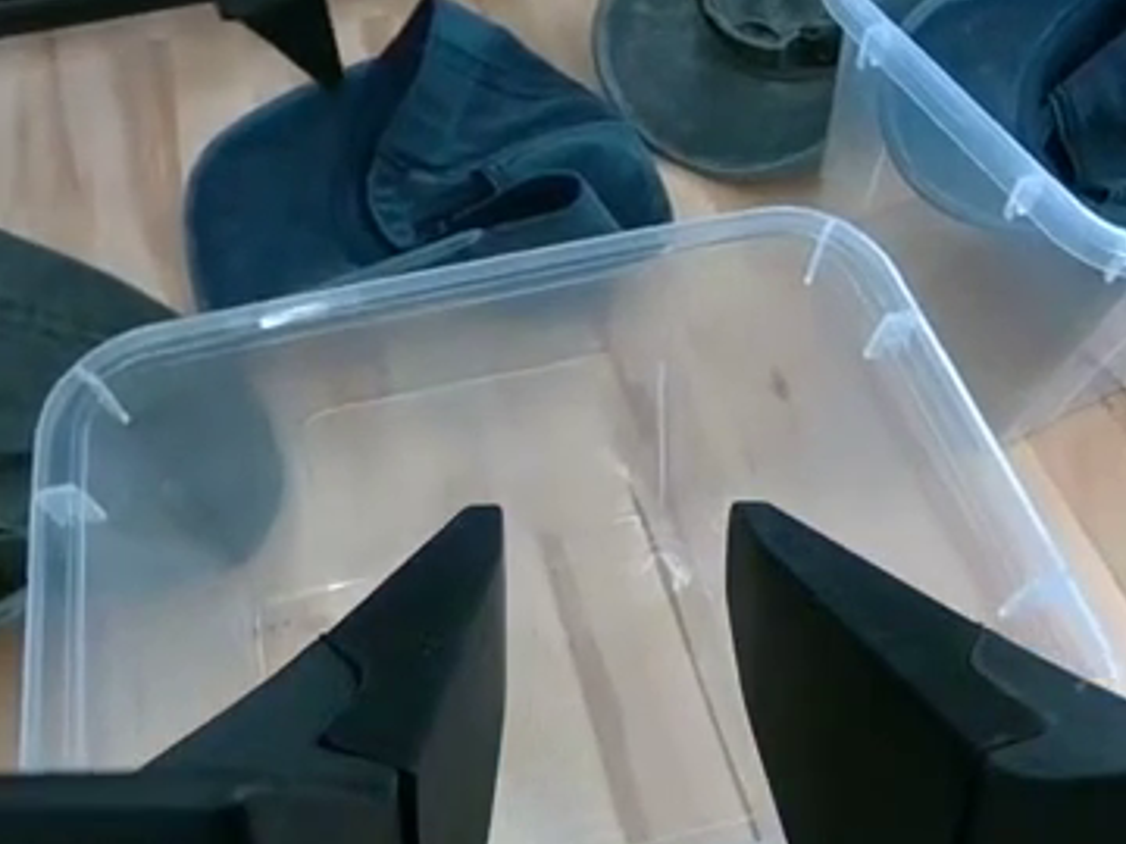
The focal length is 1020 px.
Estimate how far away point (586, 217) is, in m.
0.427
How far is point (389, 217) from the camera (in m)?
0.503
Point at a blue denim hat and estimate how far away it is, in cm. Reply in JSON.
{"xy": [458, 160], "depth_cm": 52.0}
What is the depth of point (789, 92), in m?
0.547
